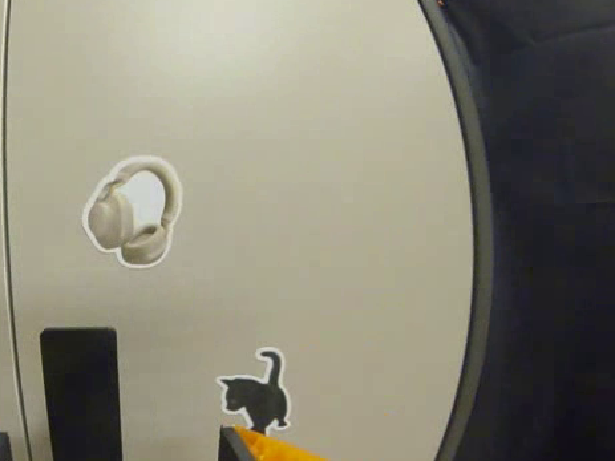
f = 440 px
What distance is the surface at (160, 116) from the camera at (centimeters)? 18.3
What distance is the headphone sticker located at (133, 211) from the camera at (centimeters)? 17.5
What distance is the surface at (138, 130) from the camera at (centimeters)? 17.8
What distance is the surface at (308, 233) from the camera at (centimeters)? 21.0
